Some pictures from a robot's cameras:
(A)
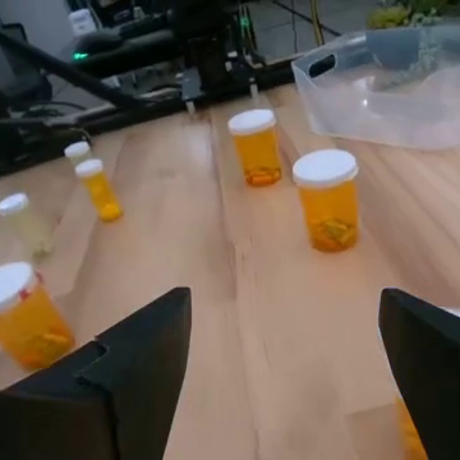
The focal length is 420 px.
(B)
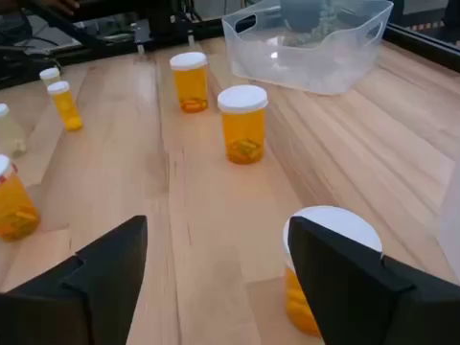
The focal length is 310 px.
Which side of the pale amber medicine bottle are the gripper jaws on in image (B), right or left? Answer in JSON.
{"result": "right"}
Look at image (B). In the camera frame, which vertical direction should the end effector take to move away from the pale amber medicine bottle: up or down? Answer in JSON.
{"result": "down"}
